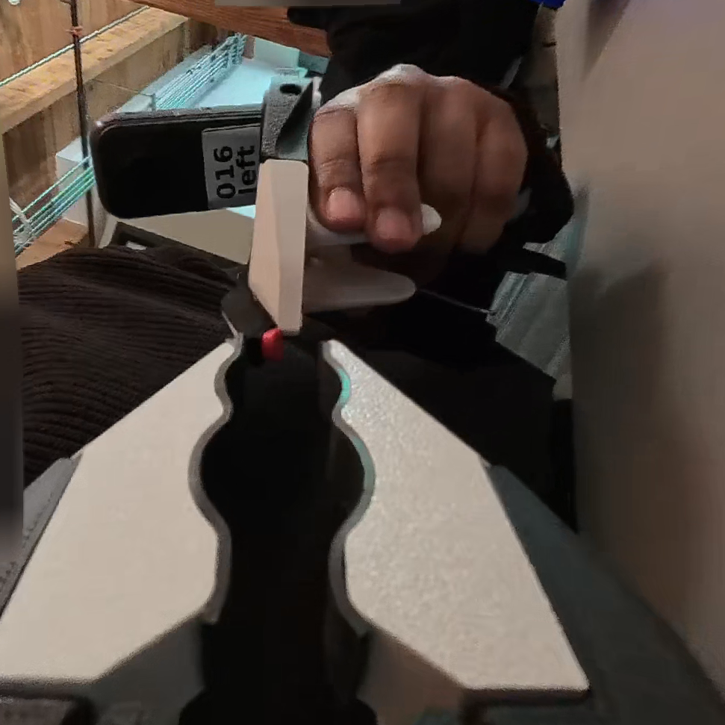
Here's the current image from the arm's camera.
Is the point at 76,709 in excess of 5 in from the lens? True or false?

false

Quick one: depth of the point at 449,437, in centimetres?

~10 cm

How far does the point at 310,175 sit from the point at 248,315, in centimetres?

~7 cm

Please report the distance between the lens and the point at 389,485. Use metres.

~0.09 m

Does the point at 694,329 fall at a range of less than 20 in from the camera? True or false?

true

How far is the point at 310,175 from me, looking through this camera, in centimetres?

~22 cm

